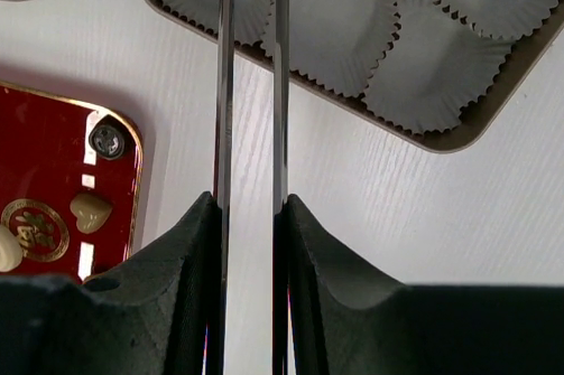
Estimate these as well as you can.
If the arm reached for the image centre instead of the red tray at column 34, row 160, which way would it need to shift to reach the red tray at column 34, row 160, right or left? left
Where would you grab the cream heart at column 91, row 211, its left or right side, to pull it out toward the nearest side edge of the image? left
